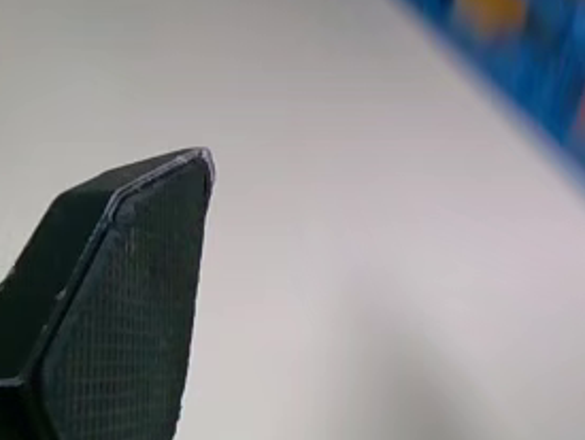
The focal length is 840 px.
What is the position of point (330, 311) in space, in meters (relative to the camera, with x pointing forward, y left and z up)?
(0.209, -0.010, -0.022)

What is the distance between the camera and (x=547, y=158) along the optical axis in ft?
0.856

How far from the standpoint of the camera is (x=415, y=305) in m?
0.213

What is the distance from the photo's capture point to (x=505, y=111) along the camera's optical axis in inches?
10.83

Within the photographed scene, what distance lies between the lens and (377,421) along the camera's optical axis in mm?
189

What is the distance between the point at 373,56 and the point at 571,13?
7.4 cm

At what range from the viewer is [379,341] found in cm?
20.5

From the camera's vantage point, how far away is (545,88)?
0.263m

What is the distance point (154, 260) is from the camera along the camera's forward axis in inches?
3.37

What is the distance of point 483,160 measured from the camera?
0.257m

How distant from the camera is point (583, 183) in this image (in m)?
0.252

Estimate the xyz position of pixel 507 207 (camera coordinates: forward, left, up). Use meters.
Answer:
(0.244, -0.064, 0.004)

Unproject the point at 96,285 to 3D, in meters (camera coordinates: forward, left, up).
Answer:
(0.073, 0.016, -0.005)
